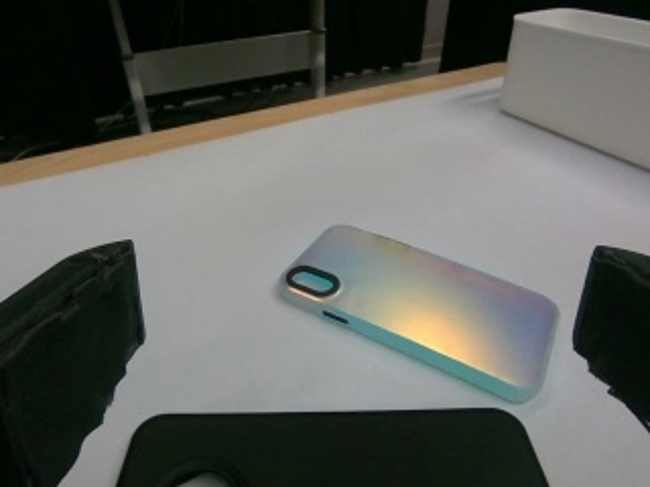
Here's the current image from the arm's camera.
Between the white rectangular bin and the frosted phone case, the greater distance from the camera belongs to the white rectangular bin.
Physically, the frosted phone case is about 14.4 centimeters in length.
